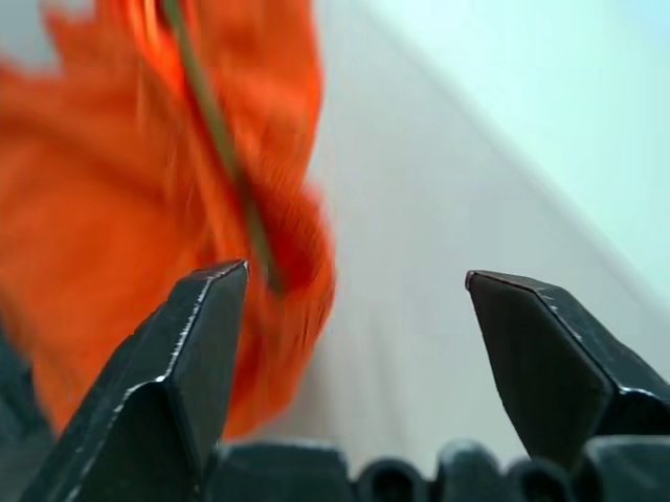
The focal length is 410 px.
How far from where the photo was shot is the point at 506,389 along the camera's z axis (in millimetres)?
84

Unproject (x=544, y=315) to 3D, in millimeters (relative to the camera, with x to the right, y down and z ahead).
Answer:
(37, 11, 71)

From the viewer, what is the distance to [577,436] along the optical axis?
0.209 feet

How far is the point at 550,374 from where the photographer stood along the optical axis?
6.9 centimetres

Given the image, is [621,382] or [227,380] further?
[227,380]

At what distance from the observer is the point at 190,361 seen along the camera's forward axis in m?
0.06

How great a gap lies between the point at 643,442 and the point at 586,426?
0.01m

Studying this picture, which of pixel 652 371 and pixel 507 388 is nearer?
pixel 652 371

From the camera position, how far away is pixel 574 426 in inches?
2.53

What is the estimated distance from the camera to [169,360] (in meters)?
0.06

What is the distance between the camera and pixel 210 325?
0.07 m

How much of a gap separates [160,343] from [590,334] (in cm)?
6.8

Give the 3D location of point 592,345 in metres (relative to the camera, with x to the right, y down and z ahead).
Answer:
(0.041, 0.015, 0.064)

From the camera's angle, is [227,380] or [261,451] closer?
[261,451]

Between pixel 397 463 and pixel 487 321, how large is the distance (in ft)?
0.14

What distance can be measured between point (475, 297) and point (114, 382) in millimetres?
80

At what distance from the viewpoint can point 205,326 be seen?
0.07 meters

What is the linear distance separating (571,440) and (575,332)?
17 millimetres

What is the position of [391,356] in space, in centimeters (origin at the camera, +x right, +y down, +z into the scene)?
(4.2, 7.5, 29.0)

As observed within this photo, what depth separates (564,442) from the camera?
0.07 m
